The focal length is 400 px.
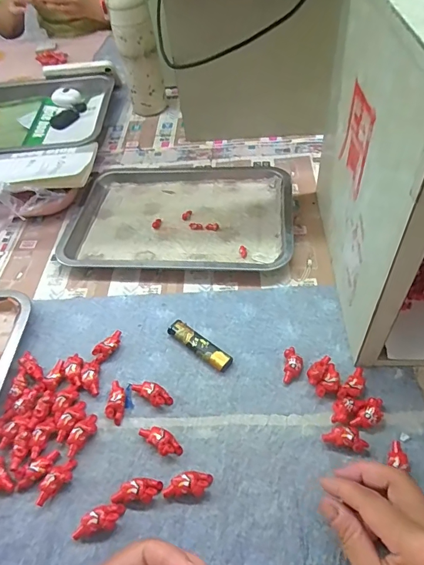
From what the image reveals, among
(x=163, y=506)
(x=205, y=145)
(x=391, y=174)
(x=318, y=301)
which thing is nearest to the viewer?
(x=391, y=174)

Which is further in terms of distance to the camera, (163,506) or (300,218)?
(300,218)

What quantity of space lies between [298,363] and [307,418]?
54 millimetres

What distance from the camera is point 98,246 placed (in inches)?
22.05

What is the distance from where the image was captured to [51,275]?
528mm

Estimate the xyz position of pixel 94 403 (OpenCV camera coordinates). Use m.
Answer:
(-0.120, 0.124, 0.408)

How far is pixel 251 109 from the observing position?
685 mm

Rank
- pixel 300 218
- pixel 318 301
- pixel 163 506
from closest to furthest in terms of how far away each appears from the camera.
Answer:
1. pixel 163 506
2. pixel 318 301
3. pixel 300 218

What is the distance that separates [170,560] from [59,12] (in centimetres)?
115.6

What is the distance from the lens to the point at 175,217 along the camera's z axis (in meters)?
0.580

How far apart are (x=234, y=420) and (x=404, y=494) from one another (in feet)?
0.505

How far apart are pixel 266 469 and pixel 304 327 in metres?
0.157

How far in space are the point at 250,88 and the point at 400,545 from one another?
638 mm

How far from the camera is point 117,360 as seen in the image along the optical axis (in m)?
0.436

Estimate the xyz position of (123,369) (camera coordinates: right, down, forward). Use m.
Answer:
(-0.096, 0.094, 0.429)

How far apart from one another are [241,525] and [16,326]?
0.316m

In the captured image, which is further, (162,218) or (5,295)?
(162,218)

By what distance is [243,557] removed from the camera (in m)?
0.313

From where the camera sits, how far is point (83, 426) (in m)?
0.380

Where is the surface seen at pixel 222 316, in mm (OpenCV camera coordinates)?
(12, 39, 462)

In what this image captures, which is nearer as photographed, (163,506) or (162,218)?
(163,506)

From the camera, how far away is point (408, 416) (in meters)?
0.371

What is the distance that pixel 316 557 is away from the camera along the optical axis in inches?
12.15
